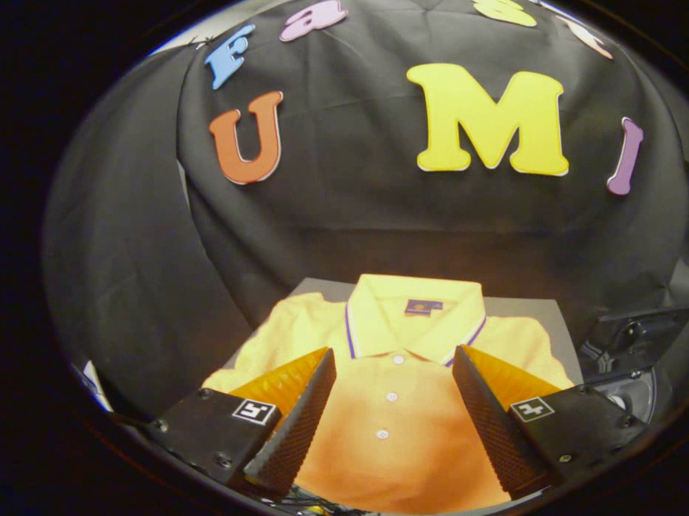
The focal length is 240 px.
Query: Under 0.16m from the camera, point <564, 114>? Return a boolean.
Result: false
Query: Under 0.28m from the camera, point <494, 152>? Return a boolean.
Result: false
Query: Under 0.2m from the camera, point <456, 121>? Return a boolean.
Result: false
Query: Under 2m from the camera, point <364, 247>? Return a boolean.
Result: true
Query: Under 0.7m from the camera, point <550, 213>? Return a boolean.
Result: true
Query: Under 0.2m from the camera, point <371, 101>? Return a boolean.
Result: false
